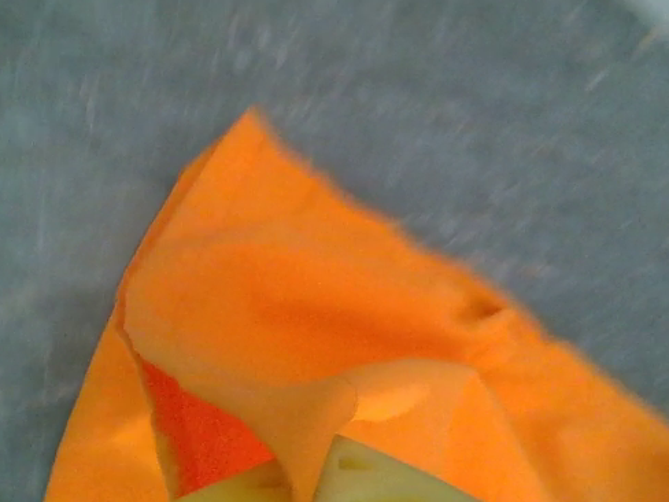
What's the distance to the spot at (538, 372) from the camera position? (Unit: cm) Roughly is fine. It's roughly 36 cm from the lens.
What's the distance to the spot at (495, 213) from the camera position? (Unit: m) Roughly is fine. Approximately 0.36 m.
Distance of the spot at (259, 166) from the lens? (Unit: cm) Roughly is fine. About 29 cm.
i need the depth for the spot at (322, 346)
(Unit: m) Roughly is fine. It's roughly 0.28 m from the lens.
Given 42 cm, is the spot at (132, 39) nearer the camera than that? Yes.
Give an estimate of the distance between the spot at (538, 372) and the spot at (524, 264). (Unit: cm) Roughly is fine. About 7 cm.
